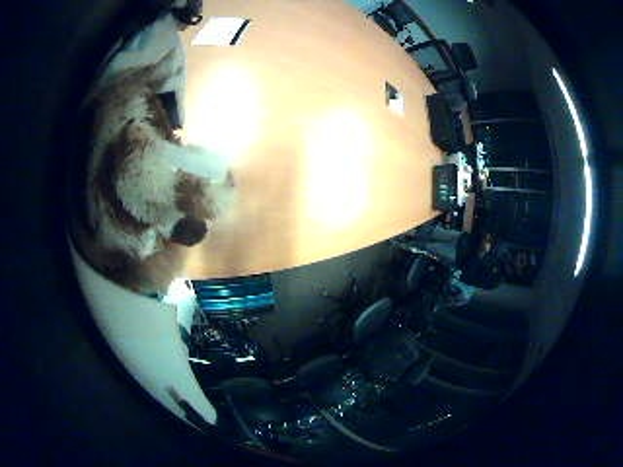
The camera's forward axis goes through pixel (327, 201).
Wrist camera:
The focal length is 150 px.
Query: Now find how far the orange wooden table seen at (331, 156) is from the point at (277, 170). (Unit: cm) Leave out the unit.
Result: 17.2
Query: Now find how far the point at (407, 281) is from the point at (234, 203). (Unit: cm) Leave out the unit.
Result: 185.0
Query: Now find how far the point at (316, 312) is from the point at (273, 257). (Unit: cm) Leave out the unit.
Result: 150.5
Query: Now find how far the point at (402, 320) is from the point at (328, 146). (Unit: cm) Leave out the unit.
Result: 215.7
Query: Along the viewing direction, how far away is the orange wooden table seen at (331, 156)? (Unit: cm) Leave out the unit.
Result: 43.0
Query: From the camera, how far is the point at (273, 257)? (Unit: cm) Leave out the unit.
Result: 35.4
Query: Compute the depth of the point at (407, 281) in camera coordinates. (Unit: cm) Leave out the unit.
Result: 139.2
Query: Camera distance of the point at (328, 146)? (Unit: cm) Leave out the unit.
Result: 41.9
